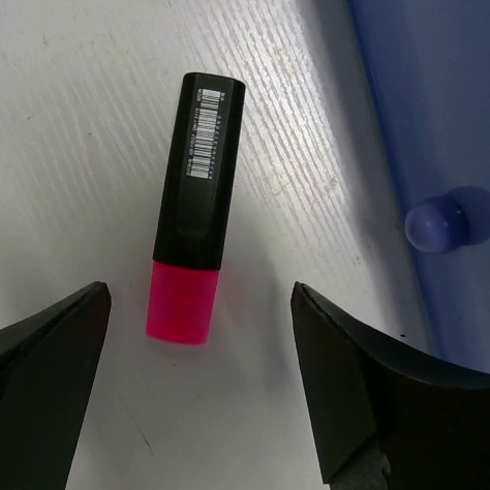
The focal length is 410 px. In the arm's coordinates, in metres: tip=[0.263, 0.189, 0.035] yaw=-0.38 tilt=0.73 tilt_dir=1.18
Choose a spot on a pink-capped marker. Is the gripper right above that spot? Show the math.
Pink-capped marker: pixel (191, 228)
Where the gripper would land: (200, 286)
Error right in the image ≈ -0.004 m
Error up in the image ≈ 0.023 m
Image right, in the arm's axes = (cos(yaw), sin(yaw)) = (cos(-0.38), sin(-0.38)) = (0.929, -0.371)
Image up, in the arm's axes = (-sin(yaw), cos(yaw)) = (0.371, 0.929)
Move = error right · image right + error up · image up = -0.004 · (0.929, -0.371) + 0.023 · (0.371, 0.929) = (0.005, 0.023) m
Target = tip + move = (0.263, 0.189) + (0.005, 0.023) = (0.268, 0.212) m
Length of the move = √(0.005² + 0.023²) = 0.024 m
Lined up (within 0.02 m)? 0.024 ≥ 0.02, so no
